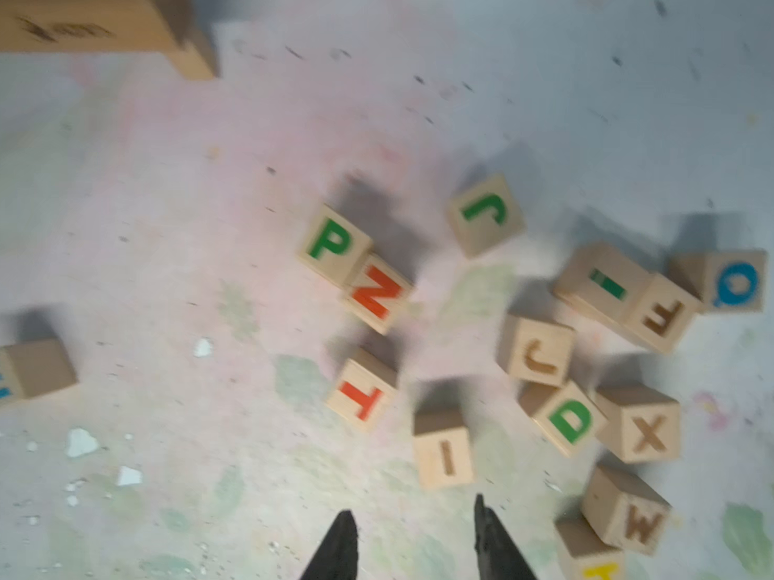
Query: Of the green letter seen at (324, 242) and the wooden stand seen at (128, 35), which is farther away from the fingertips on the gripper?
Result: The wooden stand
Query: Is the straight-line distance from the robot's fingertips to the wooden block seen at (627, 512) at most 3.7 inches? Return a boolean.
Result: False
